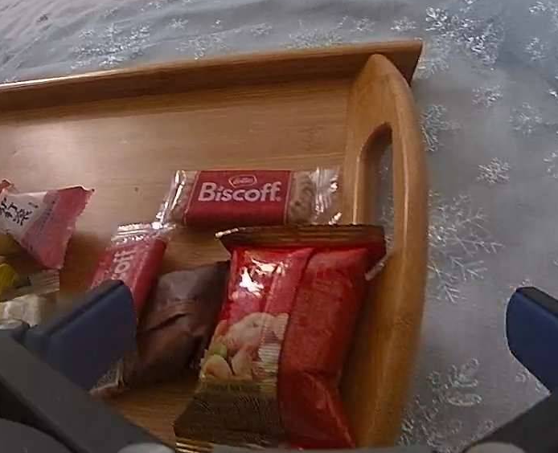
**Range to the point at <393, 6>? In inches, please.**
~15.3 in.

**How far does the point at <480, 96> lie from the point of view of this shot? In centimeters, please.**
~31.0 cm.

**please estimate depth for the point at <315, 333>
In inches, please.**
~7.3 in.

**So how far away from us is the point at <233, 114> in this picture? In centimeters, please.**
~33.6 cm.

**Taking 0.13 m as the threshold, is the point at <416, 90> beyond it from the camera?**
Yep.

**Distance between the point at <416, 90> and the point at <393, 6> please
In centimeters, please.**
~9.4 cm.

